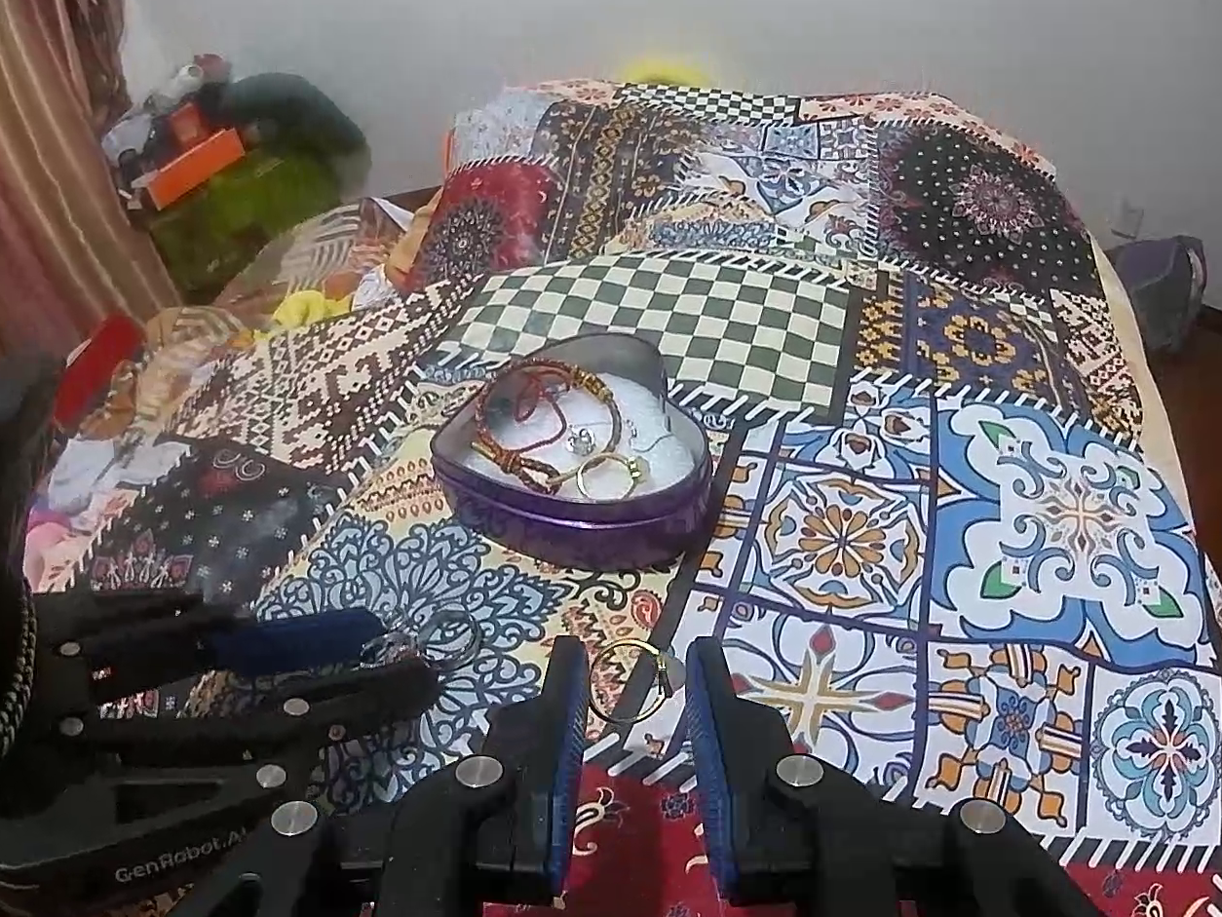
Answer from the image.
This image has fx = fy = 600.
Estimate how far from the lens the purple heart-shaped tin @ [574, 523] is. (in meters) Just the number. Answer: 0.197
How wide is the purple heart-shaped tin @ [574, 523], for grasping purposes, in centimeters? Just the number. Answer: 9.2
